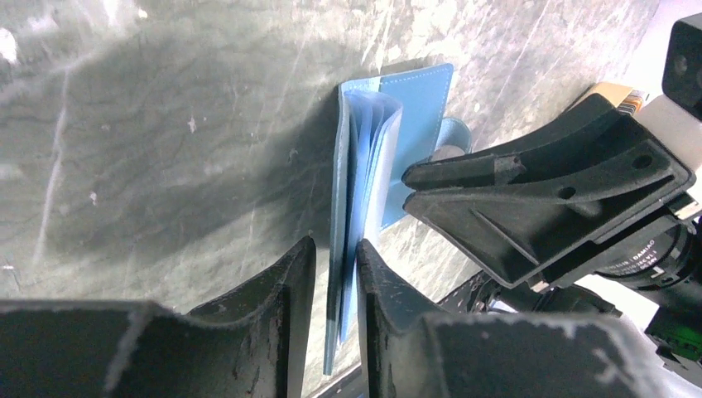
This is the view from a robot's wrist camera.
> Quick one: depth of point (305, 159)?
169 mm
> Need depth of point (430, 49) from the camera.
198 mm
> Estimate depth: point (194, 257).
149 mm
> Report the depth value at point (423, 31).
187 mm
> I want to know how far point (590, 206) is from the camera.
174 mm
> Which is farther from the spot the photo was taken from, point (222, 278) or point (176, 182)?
point (222, 278)
